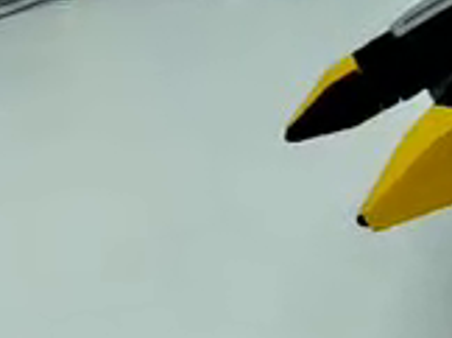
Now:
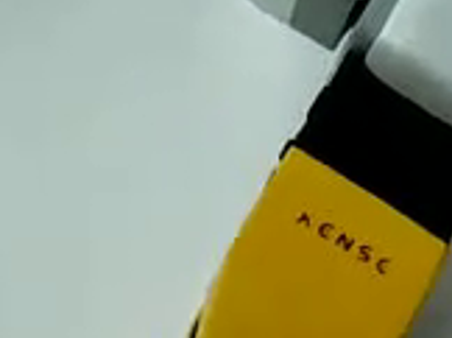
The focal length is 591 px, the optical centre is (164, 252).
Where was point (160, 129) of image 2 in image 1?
[306, 197]
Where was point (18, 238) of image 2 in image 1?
[160, 273]
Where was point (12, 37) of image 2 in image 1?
[181, 80]
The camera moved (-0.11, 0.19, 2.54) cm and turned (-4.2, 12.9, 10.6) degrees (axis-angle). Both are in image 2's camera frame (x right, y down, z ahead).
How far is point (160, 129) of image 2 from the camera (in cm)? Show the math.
Same point in image 1: (306, 197)
Lens distortion: small
Without the rotation = (306, 197) rotated by (4.2, -12.9, -10.6) degrees = (156, 142)
Parallax in y = 142 − 129 = 13 px
Pixels from centre = 142 − 252 = -110 px
Depth = (focal length × move down − pixels from centre × move ahead) / parallax = (591 × 0.19 − (-110) × 2.54) / 13 = (112.29 − (-279.4)) / 13 = 391.69 / 13 = 30.1 cm
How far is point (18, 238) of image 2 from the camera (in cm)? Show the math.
Same point in image 1: (160, 273)
Lens distortion: small
Without the rotation = (160, 273) rotated by (4.2, -12.9, -10.6) degrees = (25, 243)
Parallax in x = 25 − 18 = 7 px, too small to triangulate
Depth by eye ≈ 25.3 cm
